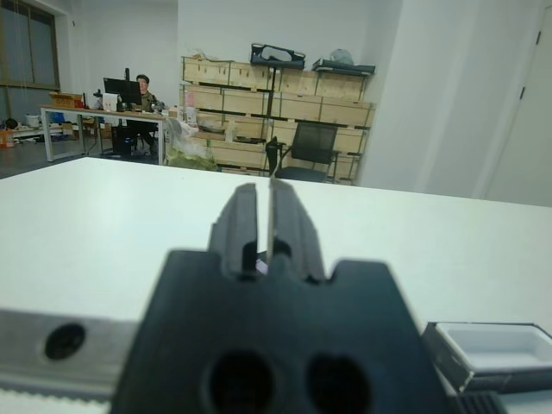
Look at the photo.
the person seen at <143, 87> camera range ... 3324 mm
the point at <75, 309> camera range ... 215 mm
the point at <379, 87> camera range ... 2471 mm
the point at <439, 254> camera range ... 376 mm
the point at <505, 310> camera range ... 265 mm
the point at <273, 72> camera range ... 2890 mm
